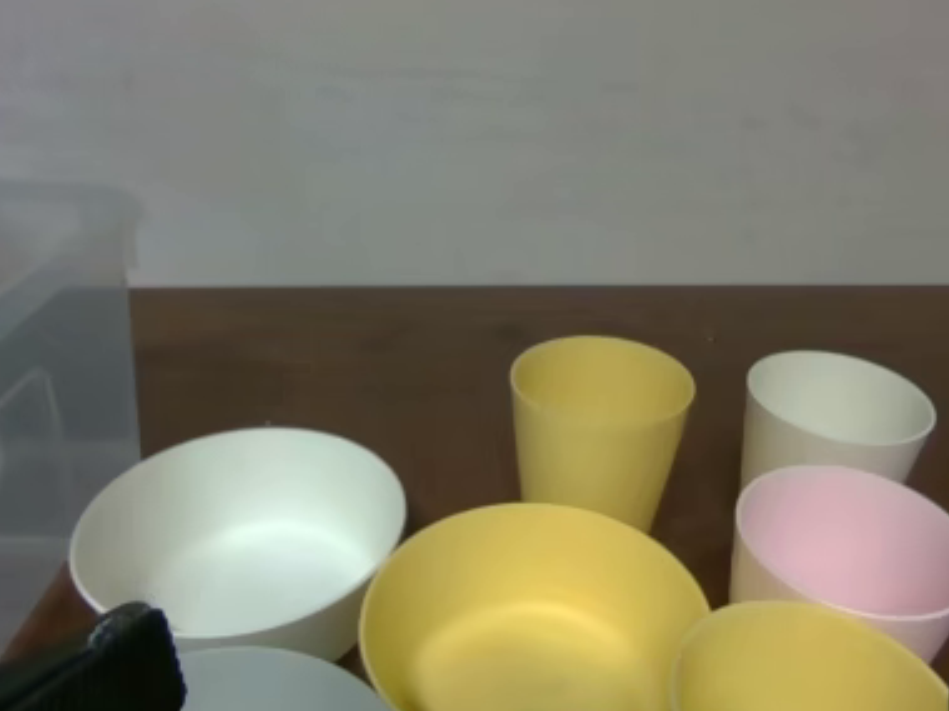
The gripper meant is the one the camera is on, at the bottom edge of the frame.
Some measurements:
**In this image, how far are the gripper's fingertips from the white bowl at (x=241, y=534)?
[A] 64.0 centimeters
[B] 93.9 centimeters
[C] 29.7 centimeters
[D] 43.6 centimeters**
C

**I'd like the distance from the camera to the yellow bowl at (x=529, y=612).
[A] 139.1 centimeters
[B] 68.1 centimeters
[C] 33.3 centimeters
[D] 16.3 centimeters**
C

**Fingertips to the pink cup: how far?
[A] 48.6 centimeters
[B] 24.2 centimeters
[C] 12.0 centimeters**
B

**Relative to the gripper, how far over to the left or right is the yellow bowl at (x=529, y=612)?**
1.1 centimeters left.

